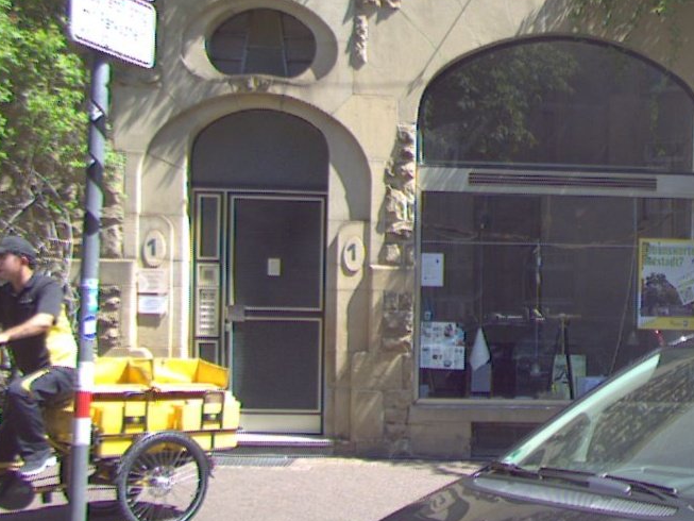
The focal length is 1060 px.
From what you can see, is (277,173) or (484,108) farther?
(484,108)

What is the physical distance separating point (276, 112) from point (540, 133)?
5463 mm

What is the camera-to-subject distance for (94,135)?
1031 centimetres

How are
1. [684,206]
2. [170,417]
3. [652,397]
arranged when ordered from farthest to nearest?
[684,206] > [170,417] > [652,397]

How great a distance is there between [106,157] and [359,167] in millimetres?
2185

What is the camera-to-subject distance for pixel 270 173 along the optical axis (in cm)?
1035

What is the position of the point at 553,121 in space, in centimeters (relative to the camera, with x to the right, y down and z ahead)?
(292, -190, 1475)

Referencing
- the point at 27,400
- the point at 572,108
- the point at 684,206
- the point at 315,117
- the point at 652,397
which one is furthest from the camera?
the point at 572,108

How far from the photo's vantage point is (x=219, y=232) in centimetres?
1041

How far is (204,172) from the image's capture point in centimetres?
1052

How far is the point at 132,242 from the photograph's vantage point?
33.6 feet

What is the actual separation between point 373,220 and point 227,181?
56.5 inches

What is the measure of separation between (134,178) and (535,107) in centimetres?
654

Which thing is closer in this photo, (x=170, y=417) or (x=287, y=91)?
(x=170, y=417)

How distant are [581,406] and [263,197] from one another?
265 inches

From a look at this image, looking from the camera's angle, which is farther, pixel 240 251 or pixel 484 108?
pixel 484 108

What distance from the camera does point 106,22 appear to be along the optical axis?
416cm

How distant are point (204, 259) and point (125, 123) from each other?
1.36 meters

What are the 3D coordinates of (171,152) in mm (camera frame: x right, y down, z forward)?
(-1532, -933, 10292)

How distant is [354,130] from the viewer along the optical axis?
10065mm

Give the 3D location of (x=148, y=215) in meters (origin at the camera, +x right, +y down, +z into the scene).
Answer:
(-1.74, -0.38, 10.26)

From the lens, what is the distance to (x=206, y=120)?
1044 cm

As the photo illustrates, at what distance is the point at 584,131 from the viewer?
14.7m
